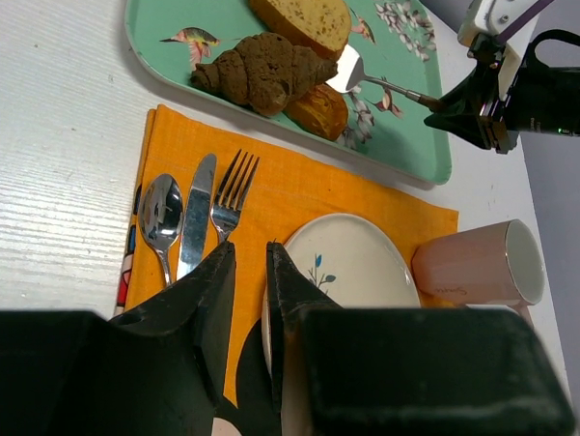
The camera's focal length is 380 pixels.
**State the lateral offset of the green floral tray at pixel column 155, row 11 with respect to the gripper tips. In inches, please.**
3.4 in left

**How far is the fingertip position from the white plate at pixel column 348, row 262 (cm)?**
24.3 cm

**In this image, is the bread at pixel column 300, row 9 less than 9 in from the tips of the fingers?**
No

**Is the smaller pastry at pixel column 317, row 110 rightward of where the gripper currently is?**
Yes

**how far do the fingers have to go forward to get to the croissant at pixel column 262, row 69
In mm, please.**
202 mm

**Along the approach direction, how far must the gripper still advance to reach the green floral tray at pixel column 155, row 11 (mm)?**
242 mm

